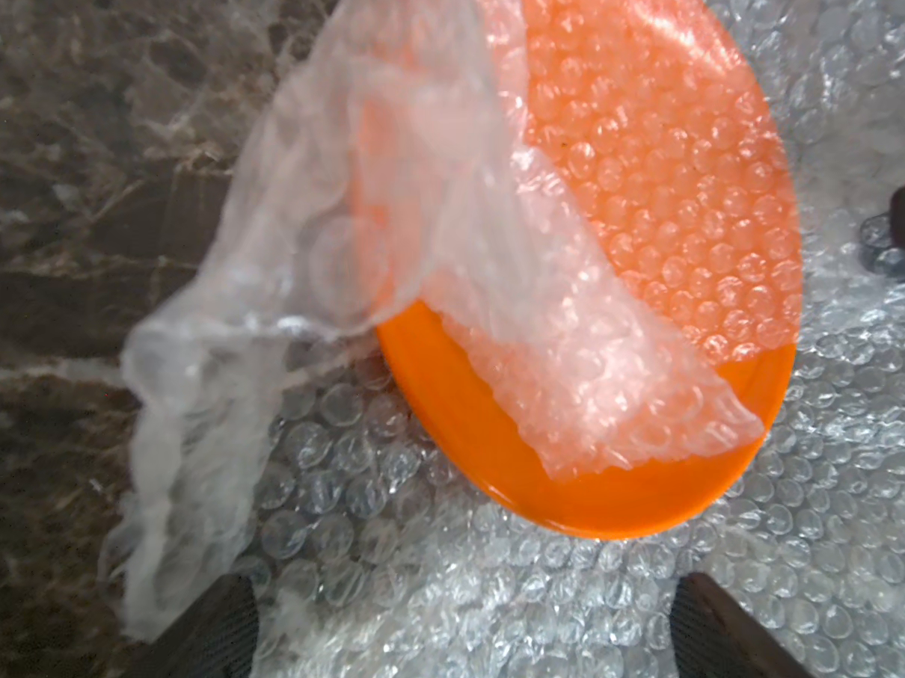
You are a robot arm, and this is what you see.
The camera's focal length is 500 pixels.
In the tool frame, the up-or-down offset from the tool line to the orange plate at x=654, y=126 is 0.069 m up.
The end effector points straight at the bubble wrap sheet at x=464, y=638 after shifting 0.001 m to the right and 0.034 m down.
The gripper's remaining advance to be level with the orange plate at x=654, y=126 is 0.090 m.
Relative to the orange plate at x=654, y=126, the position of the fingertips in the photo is lower.
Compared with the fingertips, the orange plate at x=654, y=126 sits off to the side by 0.055 m to the right.
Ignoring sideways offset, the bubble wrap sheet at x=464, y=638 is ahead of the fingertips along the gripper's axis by 0.015 m.
